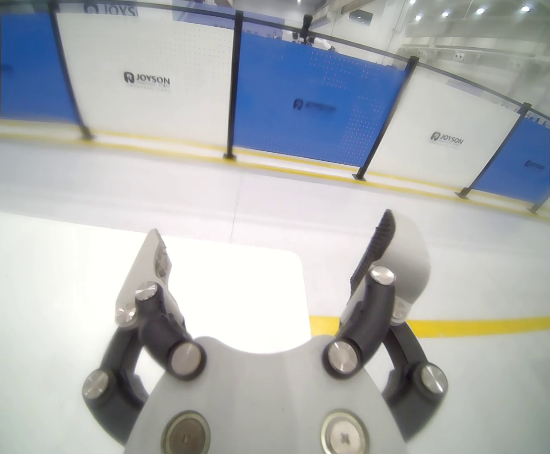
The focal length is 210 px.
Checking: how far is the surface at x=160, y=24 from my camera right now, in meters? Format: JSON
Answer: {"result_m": 1.418}
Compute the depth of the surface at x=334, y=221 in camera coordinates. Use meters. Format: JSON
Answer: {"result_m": 1.613}
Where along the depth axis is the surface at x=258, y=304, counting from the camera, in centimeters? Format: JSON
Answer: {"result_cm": 38.9}
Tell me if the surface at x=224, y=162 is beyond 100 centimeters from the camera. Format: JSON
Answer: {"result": true}
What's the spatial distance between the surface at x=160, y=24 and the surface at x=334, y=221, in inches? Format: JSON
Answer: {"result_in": 77.4}
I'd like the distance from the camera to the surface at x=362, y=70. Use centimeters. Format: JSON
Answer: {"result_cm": 166.6}
